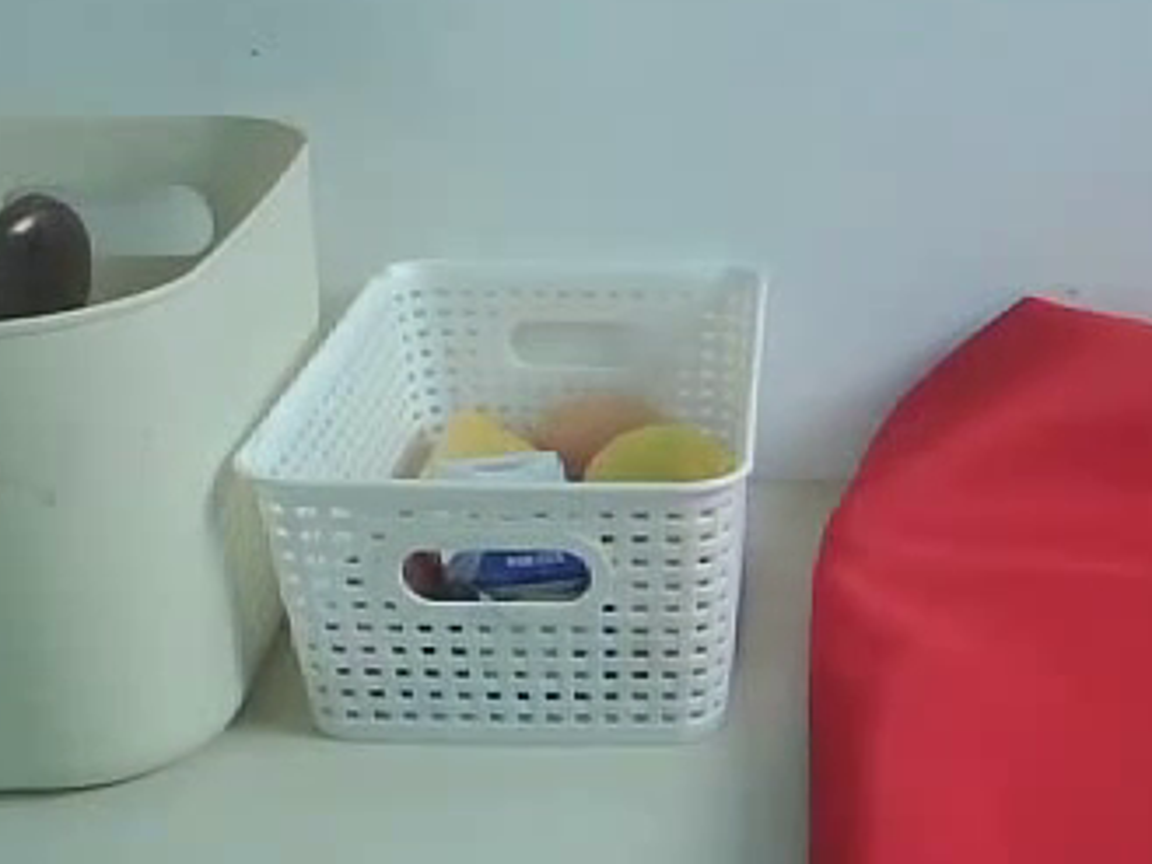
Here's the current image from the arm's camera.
Query: Would a ruler show the white lattice basket at (625,662) as wider than 3 in?
[1] No [2] Yes
Result: 2
